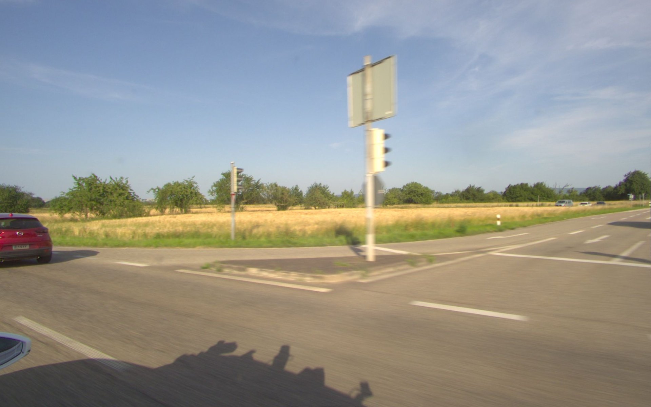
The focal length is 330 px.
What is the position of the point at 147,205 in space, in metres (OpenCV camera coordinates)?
(-22.16, -0.53, 41.29)

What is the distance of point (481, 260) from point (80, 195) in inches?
1506

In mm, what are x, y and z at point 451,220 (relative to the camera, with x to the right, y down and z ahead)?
(8905, 759, 23610)

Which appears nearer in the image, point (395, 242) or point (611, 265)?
point (611, 265)

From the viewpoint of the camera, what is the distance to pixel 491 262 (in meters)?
9.70

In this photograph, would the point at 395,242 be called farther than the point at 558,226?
No

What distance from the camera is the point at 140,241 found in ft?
50.2

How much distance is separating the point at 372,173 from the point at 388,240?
806cm

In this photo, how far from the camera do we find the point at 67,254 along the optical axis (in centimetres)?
1194

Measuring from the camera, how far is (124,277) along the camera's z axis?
7.76 m

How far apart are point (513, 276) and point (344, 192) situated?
65282mm

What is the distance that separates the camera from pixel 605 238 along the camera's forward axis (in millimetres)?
15813

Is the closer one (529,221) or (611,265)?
(611,265)

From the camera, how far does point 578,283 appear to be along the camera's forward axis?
678cm

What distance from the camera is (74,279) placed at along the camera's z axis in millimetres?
7597

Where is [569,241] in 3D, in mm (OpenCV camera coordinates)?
(11256, 1400, 15371)

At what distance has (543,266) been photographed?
28.9ft

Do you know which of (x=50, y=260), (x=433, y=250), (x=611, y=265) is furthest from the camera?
(x=433, y=250)

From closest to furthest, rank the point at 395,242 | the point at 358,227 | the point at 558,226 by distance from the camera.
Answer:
1. the point at 395,242
2. the point at 358,227
3. the point at 558,226

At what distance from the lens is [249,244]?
48.1ft

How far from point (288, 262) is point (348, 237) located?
34.0 ft

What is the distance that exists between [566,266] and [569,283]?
2.54 metres

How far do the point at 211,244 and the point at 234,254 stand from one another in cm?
311
